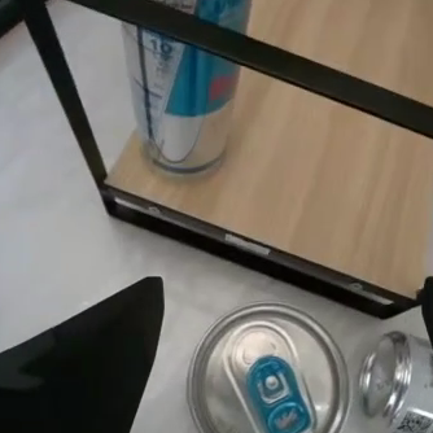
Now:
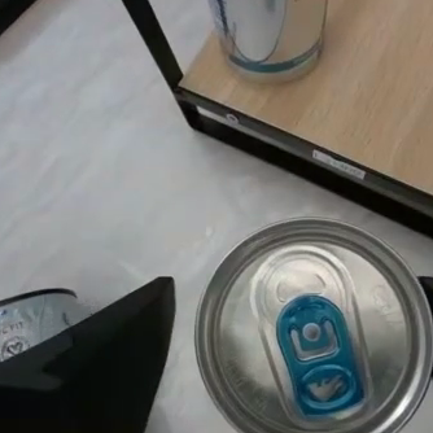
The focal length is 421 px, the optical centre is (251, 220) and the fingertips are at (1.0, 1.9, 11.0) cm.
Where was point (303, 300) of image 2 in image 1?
[264, 359]
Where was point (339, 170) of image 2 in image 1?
[246, 248]
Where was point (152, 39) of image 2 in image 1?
[83, 139]
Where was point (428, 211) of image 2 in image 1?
[319, 277]
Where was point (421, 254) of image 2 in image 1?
[320, 310]
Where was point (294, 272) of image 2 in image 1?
[256, 341]
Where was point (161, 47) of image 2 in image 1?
[91, 147]
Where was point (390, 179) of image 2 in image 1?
[291, 255]
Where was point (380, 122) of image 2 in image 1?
[276, 211]
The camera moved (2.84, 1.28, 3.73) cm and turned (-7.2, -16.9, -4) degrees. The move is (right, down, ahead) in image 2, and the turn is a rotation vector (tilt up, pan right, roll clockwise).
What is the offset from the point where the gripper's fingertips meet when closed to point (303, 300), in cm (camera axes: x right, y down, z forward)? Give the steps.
In image 1: (264, 359)
Lens distortion: small
With the camera's turn undone = (264, 359) rotated by (7.2, 16.9, 4) degrees = (382, 312)
Disparity in x = 382 - 303 = 79 px
Pixels from centre = 382 - 251 = 131 px
Depth = (focal length × move right - pixels from centre × move ahead) / disparity = (421 × 2.84 - 131 × 3.73) / 79 = (1195.64 - 488.63) / 79 = 707.01 / 79 = 8.9 cm
Right of the camera = (x - centre x) × depth / focal length = (303 - 251) × 8.9 / 421 = 1.1 cm
Down from the camera = (y - centre y) × depth / focal length = (300 - 220) × 8.9 / 421 = 1.7 cm
From the fingertips = (right, down, depth) - fingertips = (1.1, 1.7, 8.9) - (1.0, 1.9, 11.0) = (0.1, -0.2, -2.1) cm
Between the fingers? yes
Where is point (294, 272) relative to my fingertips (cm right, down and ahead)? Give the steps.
In image 1: (256, 341)
Lens distortion: small
With the camera's turn undone = (256, 341) rotated by (7.2, 16.9, 4) degrees = (375, 294)
Disparity in x = 375 - 294 = 81 px
Pixels from centre = 375 - 251 = 124 px
Depth = (focal length × move right - pixels from centre × move ahead) / disparity = (421 × 2.84 - 124 × 3.73) / 81 = (1195.64 - 462.52) / 81 = 733.12 / 81 = 9.1 cm
Right of the camera = (x - centre x) × depth / focal length = (294 - 251) × 9.1 / 421 = 0.9 cm
Down from the camera = (y - centre y) × depth / focal length = (272 - 220) × 9.1 / 421 = 1.1 cm
From the fingertips = (right, down, depth) - fingertips = (0.9, 1.1, 9.1) - (1.0, 1.9, 11.0) = (-0.1, -0.8, -1.9) cm
Between the fingers? maybe
